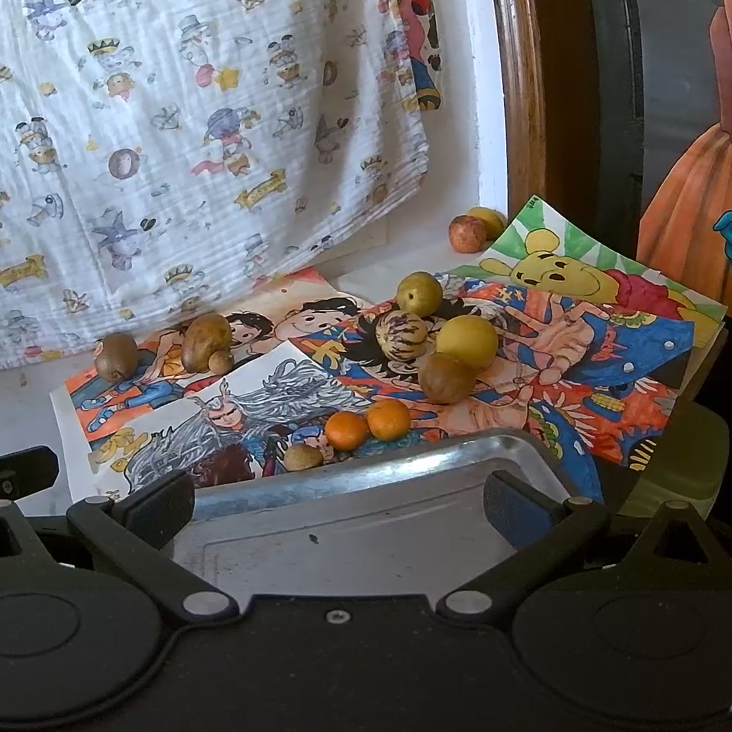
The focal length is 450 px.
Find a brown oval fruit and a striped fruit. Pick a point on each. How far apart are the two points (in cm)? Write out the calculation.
Brown oval fruit: at (206, 342), depth ≈ 47.5 cm
Striped fruit: at (400, 333), depth ≈ 43.6 cm
Offset across the image ≈ 20.4 cm
Depth offset = 47.5 - 43.6 = 3.9 cm
Total distance = sqrt(offset across the image^2 + depth offset^2) = sqrt(20.4^2 + 3.9^2) = 20.8 cm
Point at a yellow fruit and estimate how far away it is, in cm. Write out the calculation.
Location: (467, 342)
Edge pixels: (442, 327), (496, 353)
Span in pixels = sqrt((496 - 442)^2 + (353 - 327)^2) = 60 px
True span ≈ 5.8 cm
Depth = focal length * true span / span in pixels = 450 * 5.8 / 60 = 43.5 cm
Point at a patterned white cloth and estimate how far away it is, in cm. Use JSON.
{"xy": [124, 134], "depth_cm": 39.8}
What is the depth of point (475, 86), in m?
0.647
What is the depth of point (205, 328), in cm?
47.9
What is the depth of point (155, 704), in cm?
3.6
